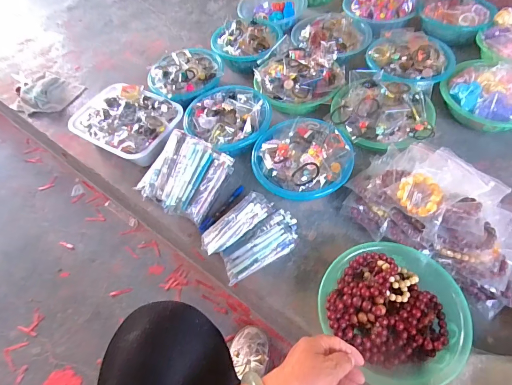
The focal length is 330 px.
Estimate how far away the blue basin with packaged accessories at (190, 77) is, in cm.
97.5
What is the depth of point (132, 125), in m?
0.868
